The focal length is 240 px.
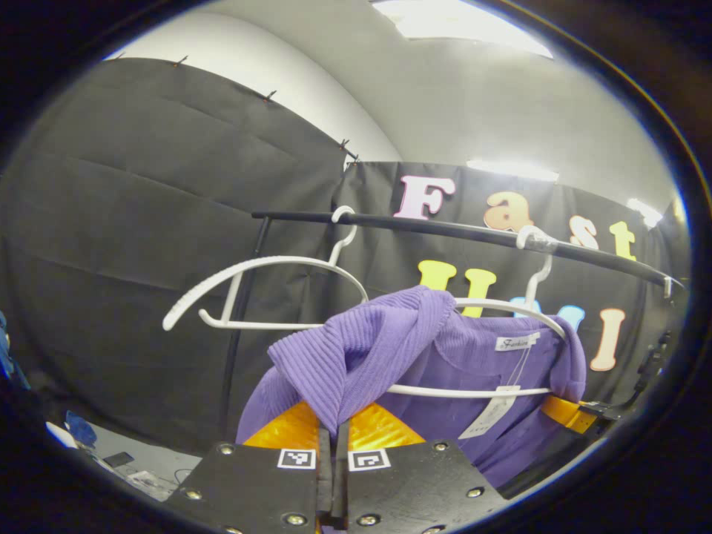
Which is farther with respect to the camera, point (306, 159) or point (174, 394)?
point (306, 159)

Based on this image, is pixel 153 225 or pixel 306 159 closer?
pixel 153 225

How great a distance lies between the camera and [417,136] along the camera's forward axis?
244.5 cm

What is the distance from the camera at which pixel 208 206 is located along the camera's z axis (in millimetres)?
756

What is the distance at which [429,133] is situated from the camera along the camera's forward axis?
2.31 m

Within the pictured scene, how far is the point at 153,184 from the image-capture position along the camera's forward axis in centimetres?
56.1

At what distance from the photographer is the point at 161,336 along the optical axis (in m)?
0.61

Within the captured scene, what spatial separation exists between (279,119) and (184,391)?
60.89 inches

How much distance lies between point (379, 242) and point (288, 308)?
540 millimetres

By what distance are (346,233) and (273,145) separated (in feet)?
2.06

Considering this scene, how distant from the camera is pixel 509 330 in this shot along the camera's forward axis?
0.20 meters

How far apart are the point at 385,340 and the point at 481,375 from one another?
5.71 inches

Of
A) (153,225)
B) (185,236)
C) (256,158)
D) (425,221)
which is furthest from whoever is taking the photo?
(256,158)

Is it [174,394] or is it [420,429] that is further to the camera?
[174,394]

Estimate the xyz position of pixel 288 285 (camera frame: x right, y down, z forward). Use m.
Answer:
(-0.293, 0.094, 1.003)

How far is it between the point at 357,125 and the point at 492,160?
1.89 metres

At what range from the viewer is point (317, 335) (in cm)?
12.3

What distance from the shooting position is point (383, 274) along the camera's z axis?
104.9 centimetres

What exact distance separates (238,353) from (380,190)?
113.2 centimetres

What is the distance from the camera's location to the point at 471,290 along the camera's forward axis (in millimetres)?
896

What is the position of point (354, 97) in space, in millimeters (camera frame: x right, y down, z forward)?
(52, -1979, 1844)

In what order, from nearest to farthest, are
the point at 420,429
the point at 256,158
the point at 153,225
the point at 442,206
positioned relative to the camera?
the point at 420,429 < the point at 153,225 < the point at 256,158 < the point at 442,206

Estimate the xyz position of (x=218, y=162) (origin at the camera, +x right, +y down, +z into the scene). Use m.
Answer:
(-0.550, -0.502, 0.766)
